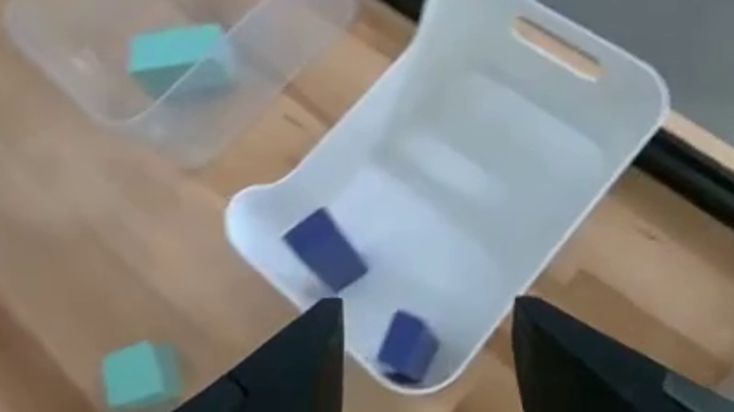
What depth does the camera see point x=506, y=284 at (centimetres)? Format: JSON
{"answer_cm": 33.7}
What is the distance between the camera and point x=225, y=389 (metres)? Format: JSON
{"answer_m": 0.071}
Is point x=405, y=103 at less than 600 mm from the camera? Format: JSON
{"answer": true}
